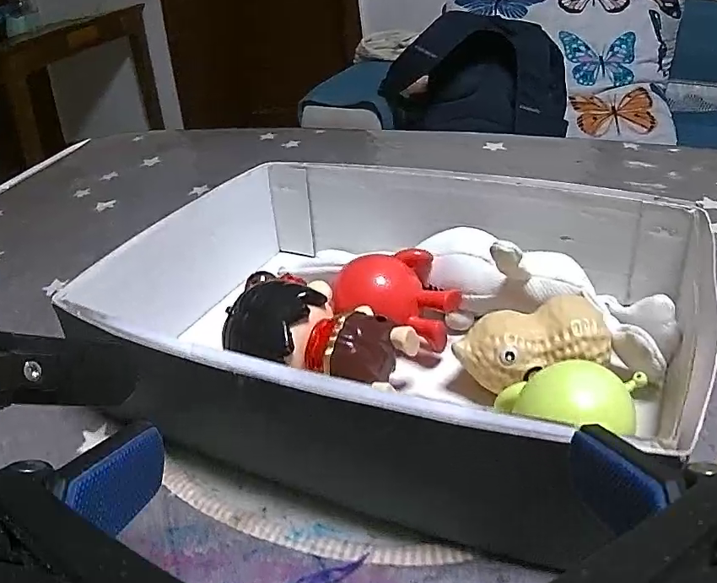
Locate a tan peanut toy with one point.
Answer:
(543, 348)

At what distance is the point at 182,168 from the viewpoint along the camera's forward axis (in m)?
0.652

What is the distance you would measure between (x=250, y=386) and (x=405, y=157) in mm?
420

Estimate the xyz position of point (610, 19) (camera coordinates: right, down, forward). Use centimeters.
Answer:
(66.6, -71.7, 145.4)

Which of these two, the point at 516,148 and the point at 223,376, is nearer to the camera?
the point at 223,376

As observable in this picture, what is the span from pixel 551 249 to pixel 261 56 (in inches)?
94.84

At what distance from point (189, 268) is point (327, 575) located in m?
0.212

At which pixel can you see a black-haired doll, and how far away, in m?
(315, 335), 0.280 m

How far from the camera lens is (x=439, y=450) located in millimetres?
198

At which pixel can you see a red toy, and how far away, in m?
[383,284], 0.309 m

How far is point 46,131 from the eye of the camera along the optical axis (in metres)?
2.911

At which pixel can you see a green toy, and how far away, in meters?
(577, 398), 0.219 meters

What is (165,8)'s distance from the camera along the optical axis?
229.6 centimetres

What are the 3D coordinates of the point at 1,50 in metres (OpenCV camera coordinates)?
(-1.288, -0.858, 1.869)

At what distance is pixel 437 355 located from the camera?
0.323m

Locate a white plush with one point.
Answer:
(501,276)

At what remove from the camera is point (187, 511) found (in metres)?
0.256

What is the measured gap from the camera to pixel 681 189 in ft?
1.570

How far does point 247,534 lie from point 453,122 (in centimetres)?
123.8

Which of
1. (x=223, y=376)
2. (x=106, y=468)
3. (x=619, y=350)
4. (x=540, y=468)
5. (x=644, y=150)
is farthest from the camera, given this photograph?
(x=644, y=150)

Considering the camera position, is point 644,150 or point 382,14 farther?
point 382,14

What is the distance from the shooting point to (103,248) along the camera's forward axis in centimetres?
49.9
